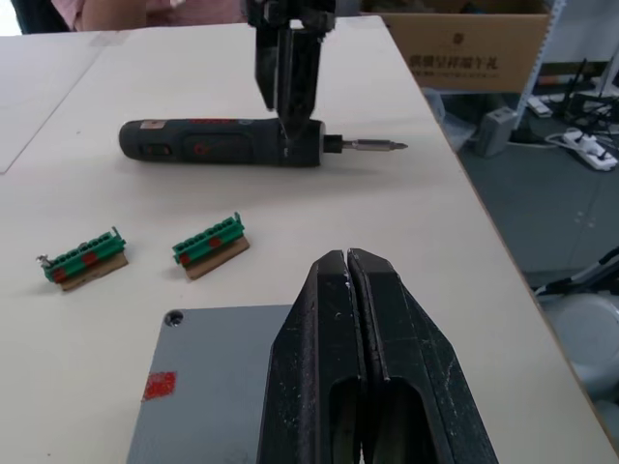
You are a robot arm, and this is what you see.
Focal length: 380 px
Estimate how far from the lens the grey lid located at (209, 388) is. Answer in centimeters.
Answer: 14.1 cm
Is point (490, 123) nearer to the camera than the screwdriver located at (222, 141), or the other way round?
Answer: the screwdriver located at (222, 141)
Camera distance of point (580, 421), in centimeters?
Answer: 18.3 cm
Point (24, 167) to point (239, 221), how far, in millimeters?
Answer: 234 mm
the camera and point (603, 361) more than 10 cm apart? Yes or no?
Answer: yes
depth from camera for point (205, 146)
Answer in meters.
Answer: 0.311 m
